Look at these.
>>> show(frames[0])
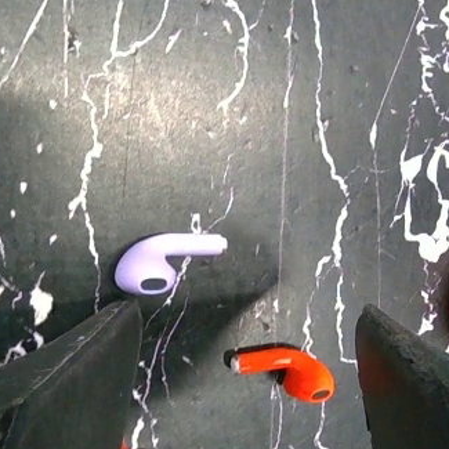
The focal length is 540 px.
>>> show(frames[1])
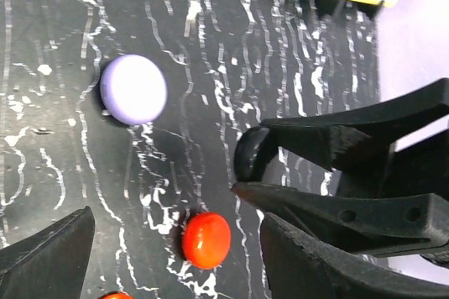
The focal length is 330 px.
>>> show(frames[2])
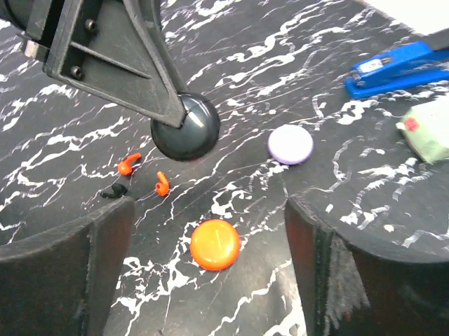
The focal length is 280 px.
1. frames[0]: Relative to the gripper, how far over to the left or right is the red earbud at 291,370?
14 mm right.
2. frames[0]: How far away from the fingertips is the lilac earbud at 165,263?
26 mm.
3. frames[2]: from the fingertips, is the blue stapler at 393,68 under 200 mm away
Nope.
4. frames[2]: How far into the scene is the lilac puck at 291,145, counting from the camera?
309 mm.
